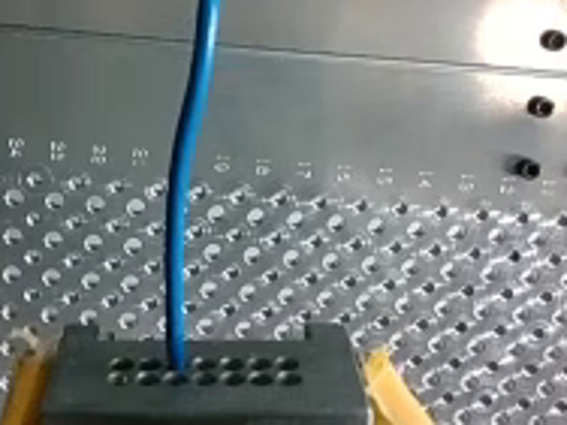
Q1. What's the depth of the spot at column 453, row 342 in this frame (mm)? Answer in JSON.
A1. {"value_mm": 478}

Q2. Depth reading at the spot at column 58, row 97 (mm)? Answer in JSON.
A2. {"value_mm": 425}

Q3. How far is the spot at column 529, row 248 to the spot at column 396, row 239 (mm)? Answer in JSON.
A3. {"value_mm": 66}

